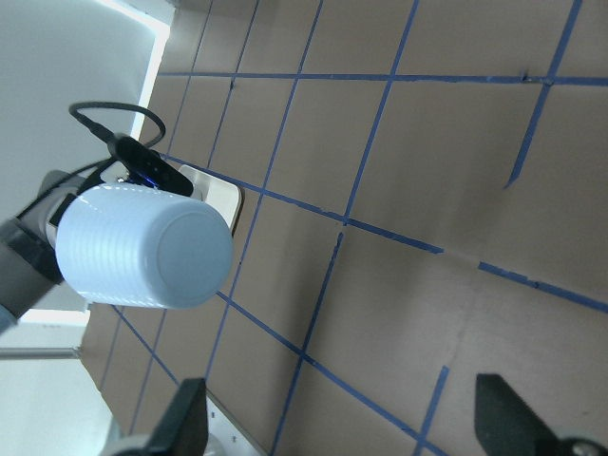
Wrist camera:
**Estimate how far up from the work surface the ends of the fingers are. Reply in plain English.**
The drop is 41 centimeters.

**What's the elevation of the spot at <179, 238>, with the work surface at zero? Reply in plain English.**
It's 40 centimeters up.

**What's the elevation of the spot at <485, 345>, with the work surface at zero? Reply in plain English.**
Its height is 0 centimeters.

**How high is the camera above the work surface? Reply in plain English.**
The camera is at 54 centimeters.

